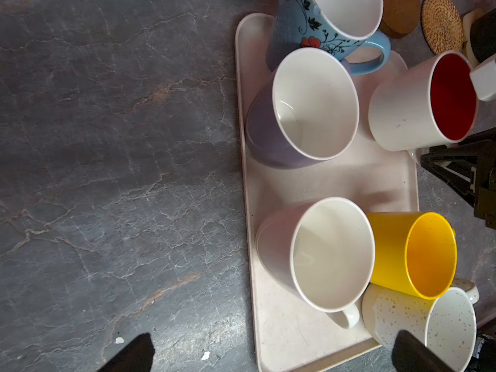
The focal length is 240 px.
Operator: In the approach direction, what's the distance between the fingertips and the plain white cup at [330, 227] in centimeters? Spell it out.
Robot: fourteen centimetres
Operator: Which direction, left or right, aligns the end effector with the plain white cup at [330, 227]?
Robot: right
